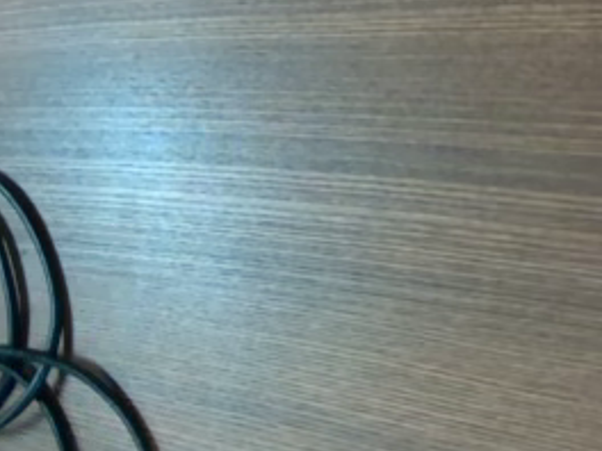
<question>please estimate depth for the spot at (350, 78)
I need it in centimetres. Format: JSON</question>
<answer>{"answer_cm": 29.3}</answer>
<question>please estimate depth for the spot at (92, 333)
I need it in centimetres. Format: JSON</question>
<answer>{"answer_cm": 33.4}</answer>
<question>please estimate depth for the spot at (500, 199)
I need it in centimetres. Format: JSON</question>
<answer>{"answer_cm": 26.7}</answer>
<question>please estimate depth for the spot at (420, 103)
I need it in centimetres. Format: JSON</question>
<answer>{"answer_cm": 28.1}</answer>
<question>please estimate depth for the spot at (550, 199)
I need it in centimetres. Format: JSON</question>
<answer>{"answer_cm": 26.1}</answer>
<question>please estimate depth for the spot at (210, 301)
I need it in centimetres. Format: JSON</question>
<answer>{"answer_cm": 31.1}</answer>
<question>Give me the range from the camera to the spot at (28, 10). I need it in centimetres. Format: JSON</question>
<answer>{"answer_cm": 36.3}</answer>
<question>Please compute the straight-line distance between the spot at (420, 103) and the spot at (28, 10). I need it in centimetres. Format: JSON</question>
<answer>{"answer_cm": 21.0}</answer>
